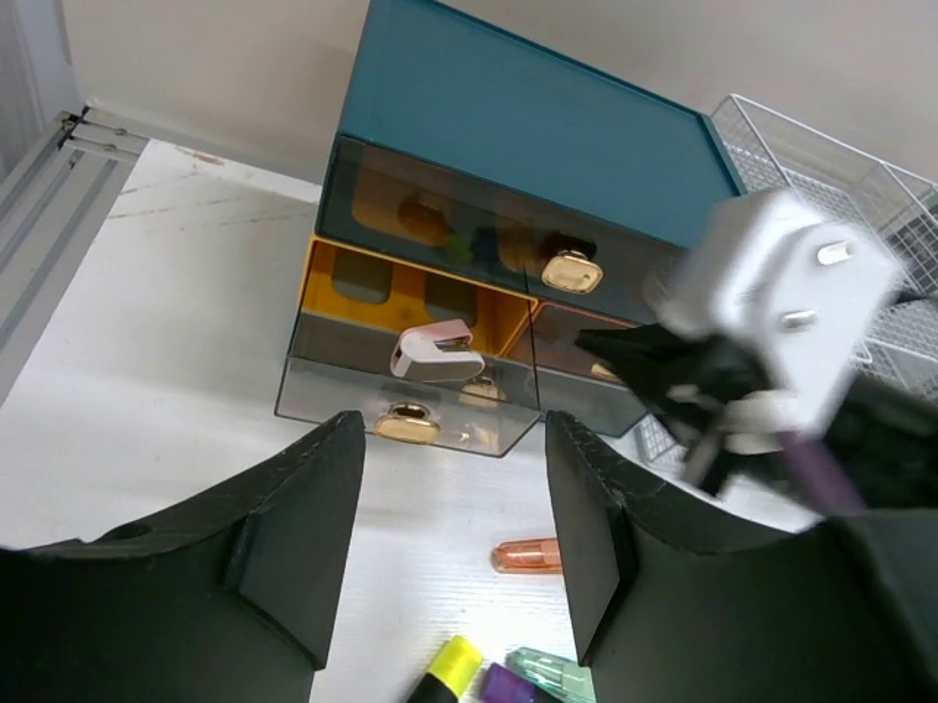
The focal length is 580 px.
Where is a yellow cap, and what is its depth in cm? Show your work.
Position in the image: (458, 662)
Edges: (441, 650), (472, 677)
Size in pixels = √((472 − 441)² + (677 − 650)²) = 41 px
Real size ≈ 2.7 cm
Depth = focal length × real size / size in pixels = 580 × 2.7 / 41 = 38.2 cm
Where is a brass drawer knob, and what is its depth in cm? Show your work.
Position in the image: (408, 423)
Edges: (383, 416), (438, 430)
Size in pixels = √((438 − 383)² + (430 − 416)²) = 57 px
Real size ≈ 3.4 cm
Depth = focal length × real size / size in pixels = 580 × 3.4 / 57 = 34.6 cm
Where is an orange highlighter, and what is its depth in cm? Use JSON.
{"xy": [522, 555], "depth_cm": 44.8}
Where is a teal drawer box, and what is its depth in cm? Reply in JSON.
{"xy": [496, 161], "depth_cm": 35.3}
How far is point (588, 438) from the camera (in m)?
0.116
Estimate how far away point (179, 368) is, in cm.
44.6
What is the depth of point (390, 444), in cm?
47.6
